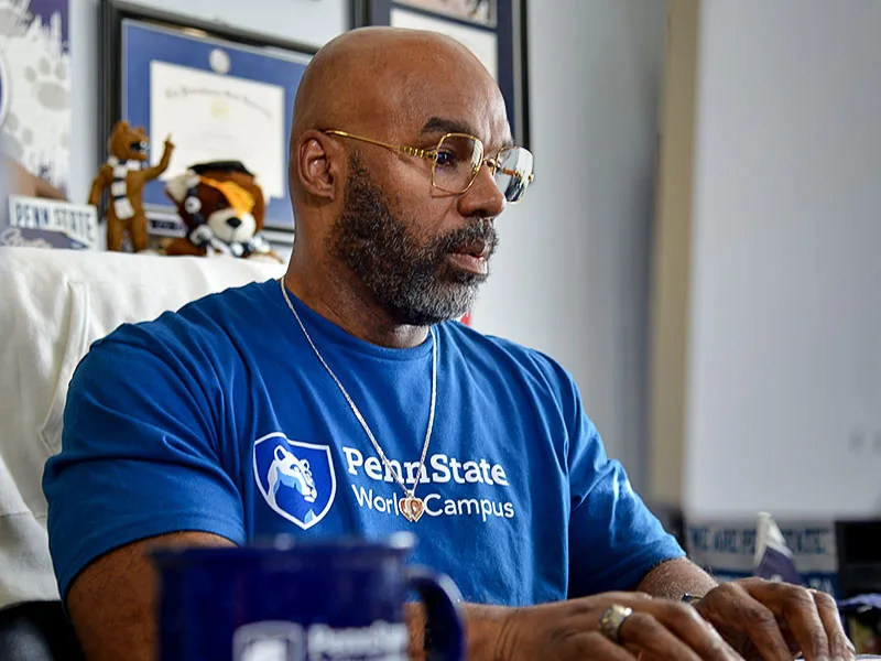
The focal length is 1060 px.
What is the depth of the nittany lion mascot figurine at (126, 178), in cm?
185.4
